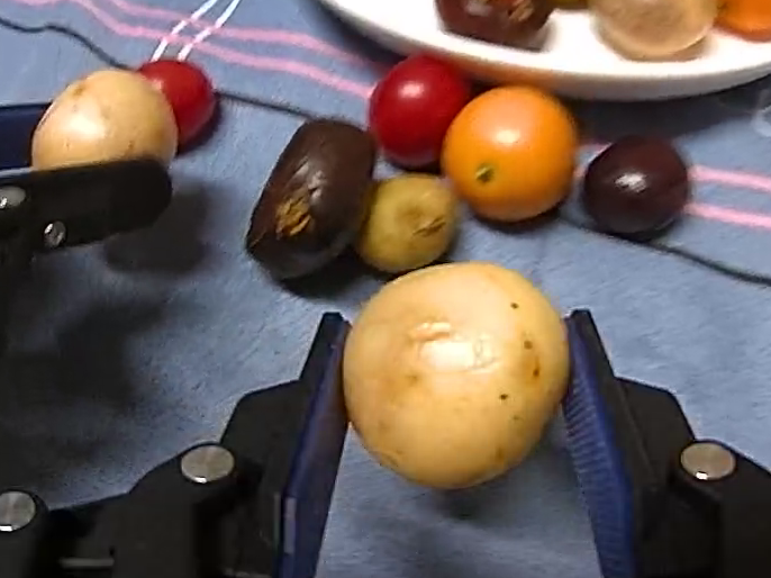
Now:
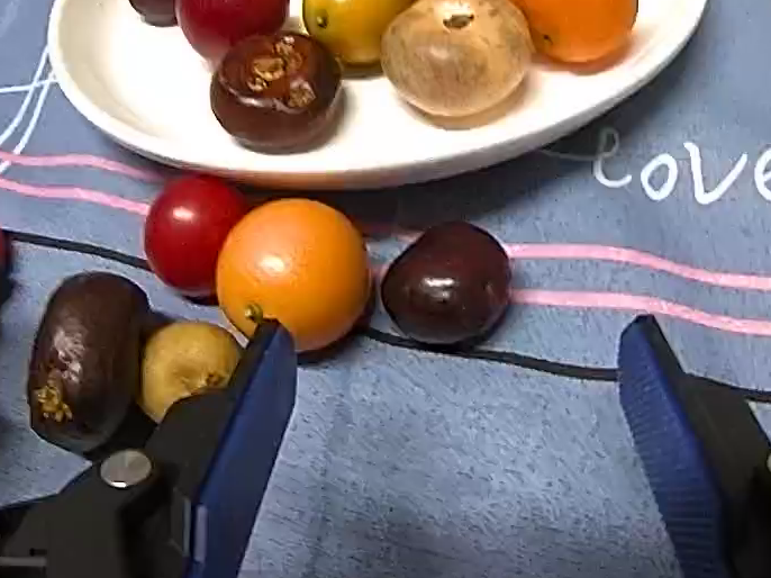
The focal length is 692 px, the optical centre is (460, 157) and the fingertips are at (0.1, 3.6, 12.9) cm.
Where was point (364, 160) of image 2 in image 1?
[579, 69]
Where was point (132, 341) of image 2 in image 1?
[368, 181]
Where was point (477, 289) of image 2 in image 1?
[663, 191]
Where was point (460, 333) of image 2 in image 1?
[645, 223]
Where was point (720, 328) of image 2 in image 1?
out of view
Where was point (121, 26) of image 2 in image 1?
out of view
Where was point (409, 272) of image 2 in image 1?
[609, 168]
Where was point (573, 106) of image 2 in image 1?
[757, 56]
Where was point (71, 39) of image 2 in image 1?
out of view
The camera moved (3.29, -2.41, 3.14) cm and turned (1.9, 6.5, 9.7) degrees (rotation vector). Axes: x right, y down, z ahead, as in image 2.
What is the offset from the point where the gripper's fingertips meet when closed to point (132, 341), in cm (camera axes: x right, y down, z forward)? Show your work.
Match in image 1: (368, 181)
Lens distortion: too large to triangulate
Depth by eye ≈ 13.7 cm
Right of the camera ≈ -7.3 cm
Down from the camera ≈ 4.1 cm
Offset = (right, down, depth) − fingertips = (-7.3, 4.1, 13.7) − (0.1, 3.6, 12.9) = (-7.4, 0.5, 0.8) cm
Between the fingers? no
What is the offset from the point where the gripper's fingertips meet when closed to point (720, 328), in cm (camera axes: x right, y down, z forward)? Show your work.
Match in image 1: out of view, so can't triangulate
Depth by eye ≈ 16.1 cm
Right of the camera ≈ 6.5 cm
Down from the camera ≈ 4.3 cm
Offset = (right, down, depth) − fingertips = (6.5, 4.3, 16.1) − (0.1, 3.6, 12.9) = (6.4, 0.7, 3.2) cm
Between the fingers? no
